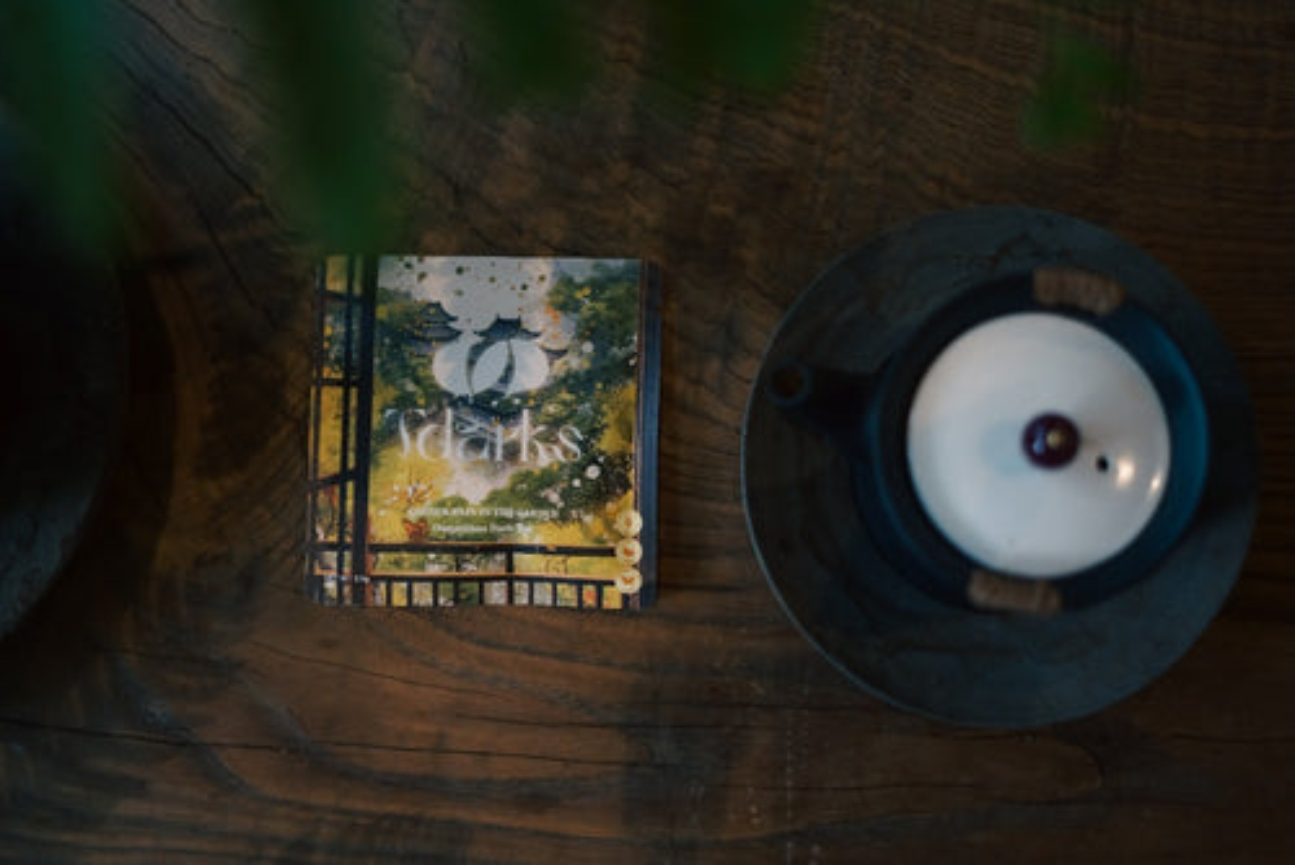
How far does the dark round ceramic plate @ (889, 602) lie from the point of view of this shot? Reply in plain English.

Depth: 0.451 metres.

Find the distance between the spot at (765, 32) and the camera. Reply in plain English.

Close to 0.259 metres.

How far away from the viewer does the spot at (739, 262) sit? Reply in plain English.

Approximately 0.497 metres.

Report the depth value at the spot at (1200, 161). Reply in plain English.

Close to 0.497 metres.

